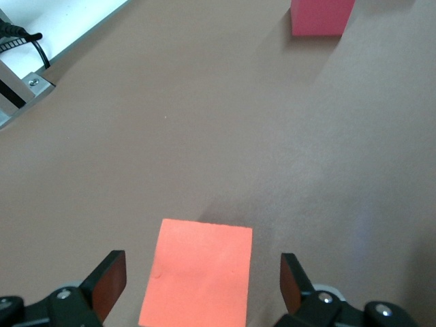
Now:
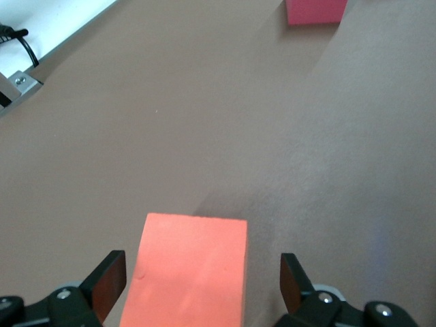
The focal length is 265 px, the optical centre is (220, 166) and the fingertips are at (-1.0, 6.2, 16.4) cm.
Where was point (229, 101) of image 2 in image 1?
[234, 110]
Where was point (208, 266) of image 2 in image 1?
[217, 268]
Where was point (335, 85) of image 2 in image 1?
[335, 97]
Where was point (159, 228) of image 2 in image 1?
[173, 233]
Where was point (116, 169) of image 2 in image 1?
[124, 173]
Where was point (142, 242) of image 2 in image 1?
[158, 245]
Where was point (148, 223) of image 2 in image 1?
[164, 228]
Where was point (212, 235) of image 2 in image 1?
[221, 240]
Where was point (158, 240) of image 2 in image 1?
[172, 243]
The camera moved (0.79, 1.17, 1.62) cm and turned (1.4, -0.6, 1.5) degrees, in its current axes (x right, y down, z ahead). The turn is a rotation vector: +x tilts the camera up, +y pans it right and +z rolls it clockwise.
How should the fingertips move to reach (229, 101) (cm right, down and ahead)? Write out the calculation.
Match in image 1: (234, 110)
Lens distortion: small
Without the rotation = (234, 110) rotated by (-1.4, 0.6, -1.5) degrees = (235, 116)
Shift in y = 116 − 101 = 15 px
Pixels from centre = 116 − 166 = -50 px
Depth = (focal length × move down − pixels from centre × move ahead) ÷ shift = (265 × 1.17 − (-50) × 1.62) ÷ 15 = (310.05 − (-81)) ÷ 15 = 391.05 ÷ 15 = 26.1 cm
Right of the camera = (x − centre x) × depth ÷ focal length = (229 − 220) × 26.1 ÷ 265 = 0.9 cm
Down from the camera = (y − centre y) × depth ÷ focal length = (101 − 166) × 26.1 ÷ 265 = -6.4 cm
Offset = (right, down, depth) − fingertips = (0.9, -6.4, 26.1) − (-1.0, 6.2, 16.4) = (1.9, -12.6, 9.7) cm
Is that point where the fingertips would close? no
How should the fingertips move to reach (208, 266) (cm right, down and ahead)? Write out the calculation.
Match in image 1: (217, 268)
Lens distortion: small
Without the rotation = (217, 268) rotated by (-1.4, 0.6, -1.5) degrees = (223, 276)
Shift in x = 223 − 208 = 15 px
Pixels from centre = 223 − 220 = 3 px
Depth = (focal length × move right − pixels from centre × move ahead) ÷ shift = (265 × 0.79 − 3 × 1.62) ÷ 15 = (209.35 − 4.86) ÷ 15 = 204.49 ÷ 15 = 13.6 cm
Right of the camera = (x − centre x) × depth ÷ focal length = (208 − 220) × 13.6 ÷ 265 = -0.6 cm
Down from the camera = (y − centre y) × depth ÷ focal length = (266 − 166) × 13.6 ÷ 265 = 5.1 cm
Offset = (right, down, depth) − fingertips = (-0.6, 5.1, 13.6) − (-1.0, 6.2, 16.4) = (0.4, -1.1, -2.8) cm
Is that point where the fingertips would close? maybe
